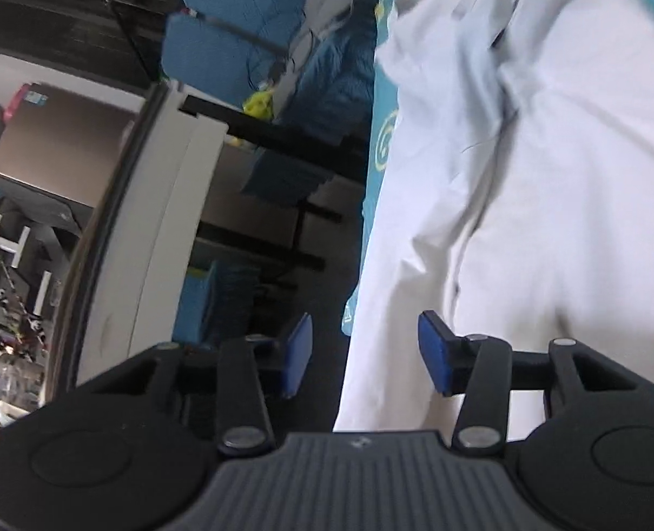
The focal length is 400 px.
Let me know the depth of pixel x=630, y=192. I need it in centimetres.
I'd estimate 14.0 centimetres.
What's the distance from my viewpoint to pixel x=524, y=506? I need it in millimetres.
43 millimetres or so.
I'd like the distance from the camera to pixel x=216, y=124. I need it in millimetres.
Maybe 859 millimetres.
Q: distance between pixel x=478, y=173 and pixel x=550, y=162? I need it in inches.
roughly 2.2 inches
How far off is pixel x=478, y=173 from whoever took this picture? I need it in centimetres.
Close to 23.6 centimetres.
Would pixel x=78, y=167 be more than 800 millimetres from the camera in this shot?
yep
